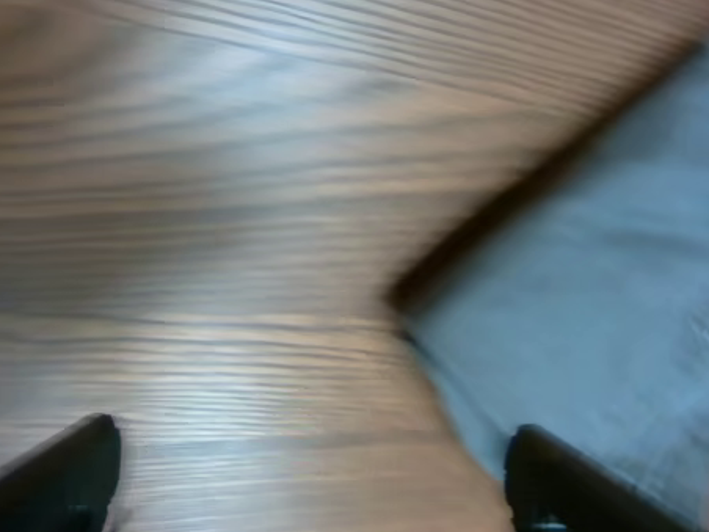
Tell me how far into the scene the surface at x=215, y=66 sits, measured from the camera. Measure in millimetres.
Approx. 203 mm
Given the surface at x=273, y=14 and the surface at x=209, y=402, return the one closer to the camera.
The surface at x=273, y=14
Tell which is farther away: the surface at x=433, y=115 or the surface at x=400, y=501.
The surface at x=400, y=501
